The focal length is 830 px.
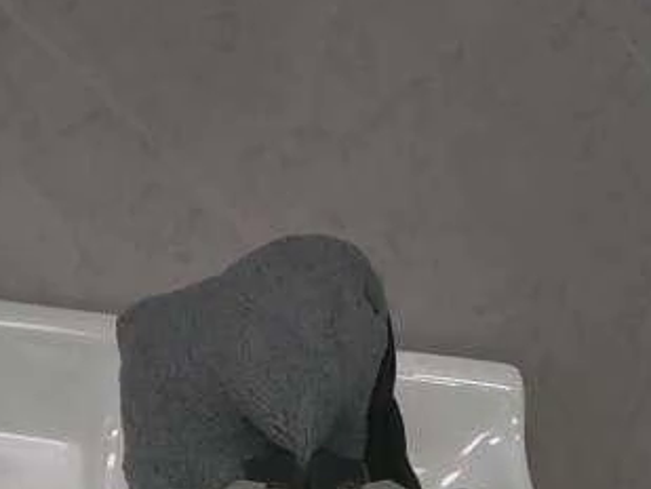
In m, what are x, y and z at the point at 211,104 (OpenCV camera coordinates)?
(-0.056, -0.068, 0.398)

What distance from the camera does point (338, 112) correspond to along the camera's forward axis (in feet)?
1.316

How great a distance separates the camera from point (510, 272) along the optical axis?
0.436 meters

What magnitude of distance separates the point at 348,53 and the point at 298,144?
4.9cm

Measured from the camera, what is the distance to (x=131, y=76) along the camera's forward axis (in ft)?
1.285

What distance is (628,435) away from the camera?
476mm

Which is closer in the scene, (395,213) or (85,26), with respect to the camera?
(85,26)

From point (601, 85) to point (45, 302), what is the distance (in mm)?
303

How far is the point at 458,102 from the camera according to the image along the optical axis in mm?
401

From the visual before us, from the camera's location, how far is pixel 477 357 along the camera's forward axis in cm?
45.5

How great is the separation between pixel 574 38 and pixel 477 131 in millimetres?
59

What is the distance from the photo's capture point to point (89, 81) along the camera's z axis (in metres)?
0.391

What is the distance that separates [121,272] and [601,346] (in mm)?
262

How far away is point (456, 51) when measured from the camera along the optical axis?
39.2 centimetres

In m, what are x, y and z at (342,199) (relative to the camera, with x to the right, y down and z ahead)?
(0.008, -0.023, 0.418)

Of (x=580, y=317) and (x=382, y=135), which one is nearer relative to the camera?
(x=382, y=135)
